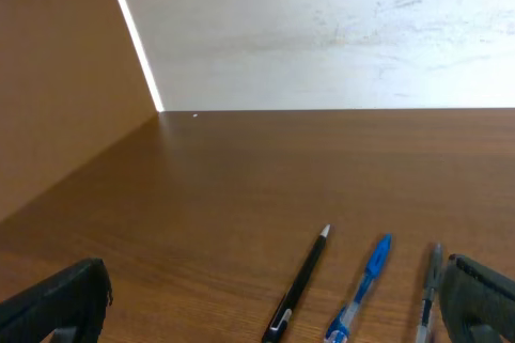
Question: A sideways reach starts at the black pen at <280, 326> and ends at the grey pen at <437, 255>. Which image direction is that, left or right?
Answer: right

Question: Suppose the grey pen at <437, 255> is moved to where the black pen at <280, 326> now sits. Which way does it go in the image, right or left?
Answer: left

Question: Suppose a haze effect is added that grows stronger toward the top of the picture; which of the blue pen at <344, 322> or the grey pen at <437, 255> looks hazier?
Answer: the grey pen

